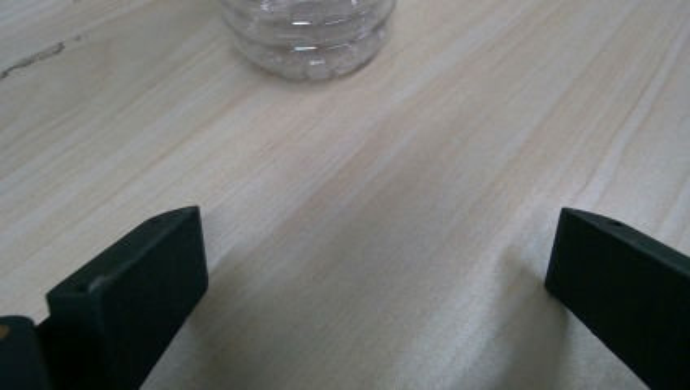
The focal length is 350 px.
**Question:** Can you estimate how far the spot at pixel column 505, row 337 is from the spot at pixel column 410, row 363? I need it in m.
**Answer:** about 0.026 metres

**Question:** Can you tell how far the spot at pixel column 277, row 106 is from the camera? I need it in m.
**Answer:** about 0.126 metres

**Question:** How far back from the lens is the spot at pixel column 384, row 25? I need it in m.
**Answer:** about 0.136 metres

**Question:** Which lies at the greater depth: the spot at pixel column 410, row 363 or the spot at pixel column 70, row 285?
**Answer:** the spot at pixel column 410, row 363

